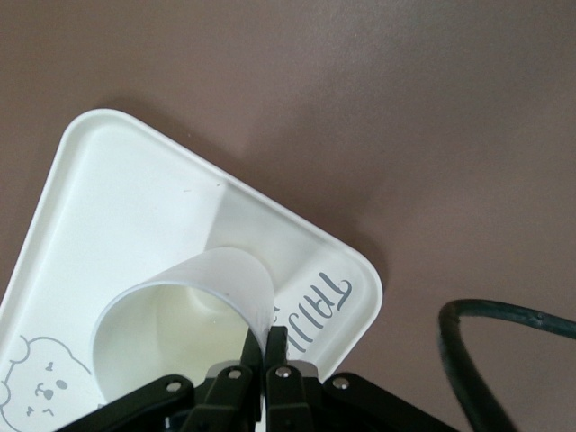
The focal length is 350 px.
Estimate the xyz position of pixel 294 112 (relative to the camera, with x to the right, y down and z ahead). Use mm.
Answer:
(3, -62, 203)

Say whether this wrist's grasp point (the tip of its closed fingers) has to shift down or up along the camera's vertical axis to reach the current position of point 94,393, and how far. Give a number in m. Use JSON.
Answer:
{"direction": "down", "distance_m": 0.079}

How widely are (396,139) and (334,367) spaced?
0.15m

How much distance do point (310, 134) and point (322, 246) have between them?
0.225 feet

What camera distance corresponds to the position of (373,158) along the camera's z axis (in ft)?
0.67

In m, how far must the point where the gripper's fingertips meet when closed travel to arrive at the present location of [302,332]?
0.08

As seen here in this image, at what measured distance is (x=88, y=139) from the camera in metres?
0.21

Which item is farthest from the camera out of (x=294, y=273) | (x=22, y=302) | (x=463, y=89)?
(x=22, y=302)

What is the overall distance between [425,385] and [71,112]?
0.30 metres

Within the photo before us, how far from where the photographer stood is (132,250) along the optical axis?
0.23m

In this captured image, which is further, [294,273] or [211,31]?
[294,273]

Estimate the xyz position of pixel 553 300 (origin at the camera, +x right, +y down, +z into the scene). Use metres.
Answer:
(0.164, 0.052, 0.215)

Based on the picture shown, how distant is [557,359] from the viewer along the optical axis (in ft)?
0.74

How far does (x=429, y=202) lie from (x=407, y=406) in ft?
0.45

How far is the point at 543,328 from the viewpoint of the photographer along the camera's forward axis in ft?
0.72

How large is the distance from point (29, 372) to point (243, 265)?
221 mm

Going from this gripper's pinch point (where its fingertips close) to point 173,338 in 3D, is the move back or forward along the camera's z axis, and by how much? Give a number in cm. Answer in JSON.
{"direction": "forward", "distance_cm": 2.7}

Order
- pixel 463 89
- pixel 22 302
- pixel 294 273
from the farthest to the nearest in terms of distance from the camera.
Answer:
1. pixel 22 302
2. pixel 294 273
3. pixel 463 89

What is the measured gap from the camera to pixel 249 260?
0.693 ft

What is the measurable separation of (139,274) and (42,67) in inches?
5.63

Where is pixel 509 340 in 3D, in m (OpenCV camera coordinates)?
(0.144, 0.081, 0.225)

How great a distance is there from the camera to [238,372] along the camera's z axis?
0.385 feet

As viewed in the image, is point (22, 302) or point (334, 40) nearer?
point (334, 40)

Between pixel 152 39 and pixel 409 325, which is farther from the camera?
pixel 409 325

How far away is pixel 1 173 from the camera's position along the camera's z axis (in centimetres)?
23.3

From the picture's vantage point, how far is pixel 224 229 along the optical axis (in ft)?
0.73

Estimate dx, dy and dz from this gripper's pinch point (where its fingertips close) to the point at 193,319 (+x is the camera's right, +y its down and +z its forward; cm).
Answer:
(-4.8, 0.2, 4.7)
